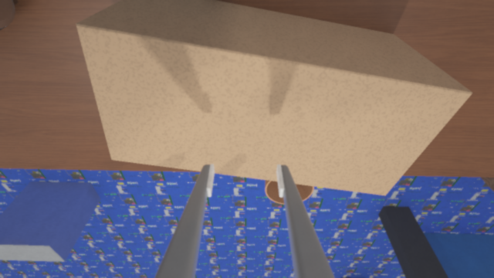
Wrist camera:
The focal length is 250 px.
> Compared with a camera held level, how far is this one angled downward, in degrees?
About 50°.
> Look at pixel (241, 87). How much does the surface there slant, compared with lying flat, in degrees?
About 0°.
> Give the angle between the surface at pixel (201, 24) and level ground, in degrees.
About 90°.
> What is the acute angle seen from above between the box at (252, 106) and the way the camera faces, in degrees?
About 82°.
